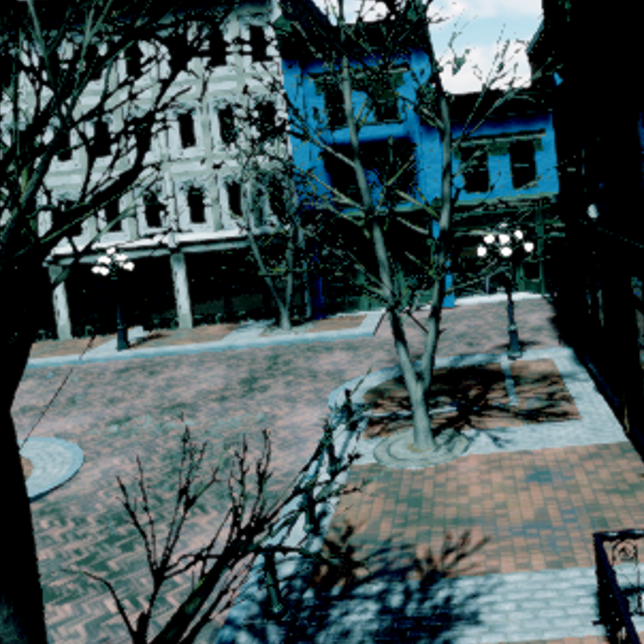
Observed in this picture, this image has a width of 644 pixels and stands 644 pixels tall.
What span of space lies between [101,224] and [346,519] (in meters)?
20.9

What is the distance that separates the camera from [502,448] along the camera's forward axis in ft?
42.0

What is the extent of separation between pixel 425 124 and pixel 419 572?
18.7 m

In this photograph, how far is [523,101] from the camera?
2387 cm

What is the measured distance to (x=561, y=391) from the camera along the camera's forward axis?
15.2m

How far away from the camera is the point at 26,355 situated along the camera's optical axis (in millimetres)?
4015

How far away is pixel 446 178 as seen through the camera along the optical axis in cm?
1216

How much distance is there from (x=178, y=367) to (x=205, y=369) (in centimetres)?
125

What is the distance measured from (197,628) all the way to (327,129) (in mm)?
22279

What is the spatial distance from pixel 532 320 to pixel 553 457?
1110 centimetres

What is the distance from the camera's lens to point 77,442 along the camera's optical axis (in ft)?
57.5

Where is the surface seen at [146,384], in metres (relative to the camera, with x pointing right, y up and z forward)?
(-4.97, -1.65, 21.74)

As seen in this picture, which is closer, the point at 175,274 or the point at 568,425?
the point at 568,425

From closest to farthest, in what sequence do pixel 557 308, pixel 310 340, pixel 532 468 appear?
pixel 532 468 < pixel 557 308 < pixel 310 340

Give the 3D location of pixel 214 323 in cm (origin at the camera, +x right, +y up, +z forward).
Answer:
(-412, 17, 2880)

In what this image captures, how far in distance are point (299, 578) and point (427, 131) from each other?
735 inches

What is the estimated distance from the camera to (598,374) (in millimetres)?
15646

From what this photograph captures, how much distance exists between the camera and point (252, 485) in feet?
44.4

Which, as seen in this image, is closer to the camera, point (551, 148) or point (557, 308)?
point (557, 308)

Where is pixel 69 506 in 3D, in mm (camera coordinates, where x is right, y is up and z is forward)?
(-4426, -3186, 14034)

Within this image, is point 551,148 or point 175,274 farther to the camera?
point 175,274

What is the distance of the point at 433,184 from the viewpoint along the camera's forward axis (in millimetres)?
25159

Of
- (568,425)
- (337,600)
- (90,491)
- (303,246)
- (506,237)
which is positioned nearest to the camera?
(337,600)
